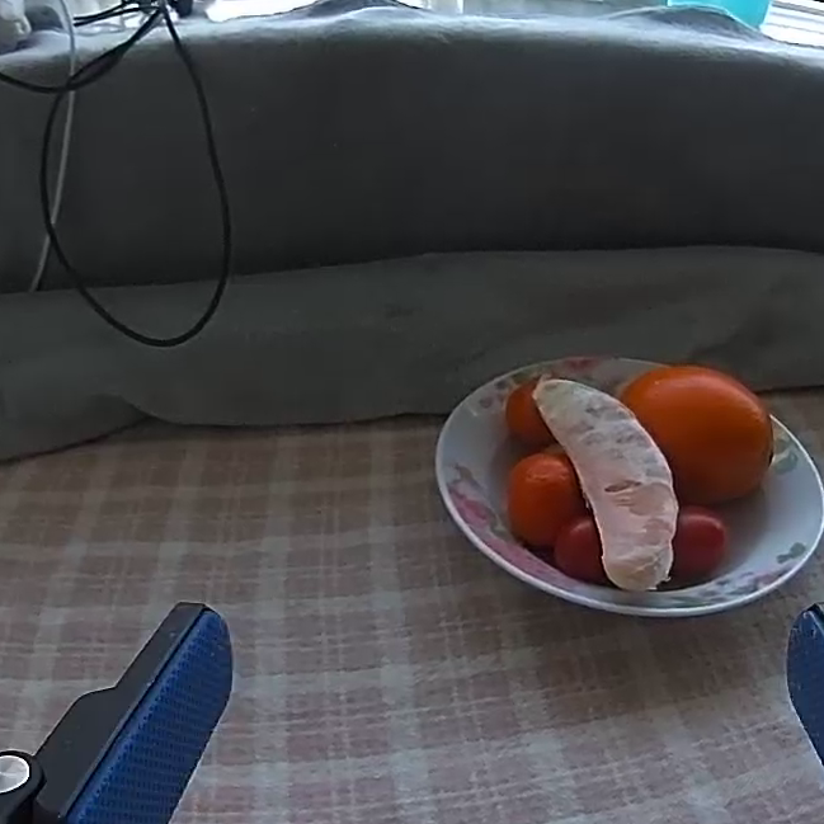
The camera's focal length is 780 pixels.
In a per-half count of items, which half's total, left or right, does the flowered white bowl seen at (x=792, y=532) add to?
Right
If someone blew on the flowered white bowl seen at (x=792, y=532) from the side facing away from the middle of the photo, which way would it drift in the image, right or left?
Left
